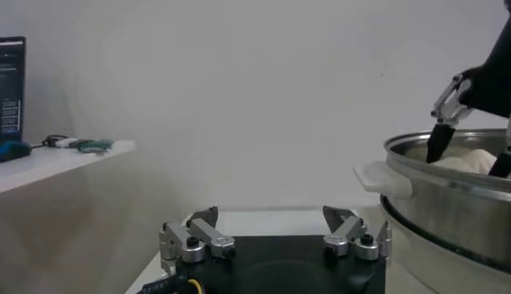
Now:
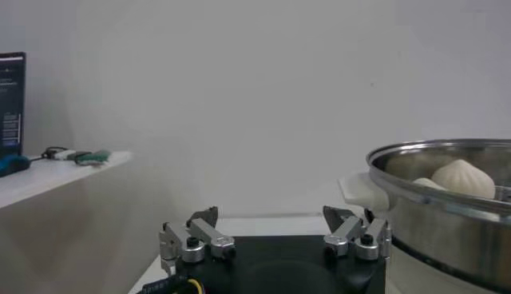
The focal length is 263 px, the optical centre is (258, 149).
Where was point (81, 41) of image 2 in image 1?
[83, 26]
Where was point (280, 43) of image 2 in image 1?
[289, 31]
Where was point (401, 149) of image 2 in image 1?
[419, 139]
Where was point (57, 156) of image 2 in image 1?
[58, 144]
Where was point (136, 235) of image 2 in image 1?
[138, 227]
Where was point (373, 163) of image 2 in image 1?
[391, 150]
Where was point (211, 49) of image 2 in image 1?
[218, 36]
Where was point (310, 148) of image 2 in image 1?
[318, 139]
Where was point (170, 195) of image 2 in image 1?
[173, 186]
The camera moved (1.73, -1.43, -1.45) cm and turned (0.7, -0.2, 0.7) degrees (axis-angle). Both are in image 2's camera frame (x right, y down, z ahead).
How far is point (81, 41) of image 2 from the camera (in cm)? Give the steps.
Same point in image 1: (83, 26)
Lens distortion: small
With the camera's turn undone = (83, 26) rotated by (-0.7, 0.2, -0.7) degrees = (84, 32)
Disparity in y = 32 − 41 = -9 px, too small to triangulate
Estimated depth ≈ 66.7 cm
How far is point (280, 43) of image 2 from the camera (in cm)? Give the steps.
Same point in image 1: (289, 31)
Lens distortion: small
With the camera's turn undone = (289, 31) rotated by (-0.7, 0.2, -0.7) degrees = (288, 34)
Disparity in y = 34 − 43 = -9 px, too small to triangulate
Estimated depth ≈ 61.6 cm
